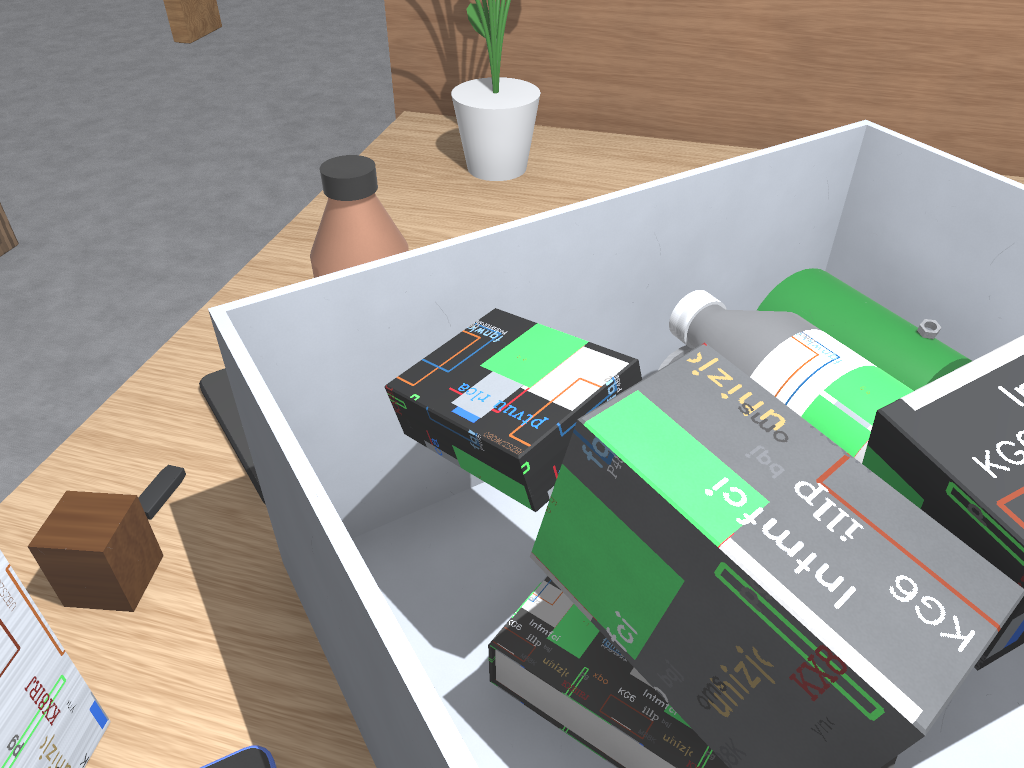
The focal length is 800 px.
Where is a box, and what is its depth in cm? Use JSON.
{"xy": [508, 400], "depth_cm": 31.2}
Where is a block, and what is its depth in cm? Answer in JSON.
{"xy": [97, 550], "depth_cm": 39.0}
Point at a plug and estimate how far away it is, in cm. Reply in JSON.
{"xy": [161, 489], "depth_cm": 47.8}
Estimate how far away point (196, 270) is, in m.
1.850
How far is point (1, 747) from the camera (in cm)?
30.5
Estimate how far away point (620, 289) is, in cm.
45.4
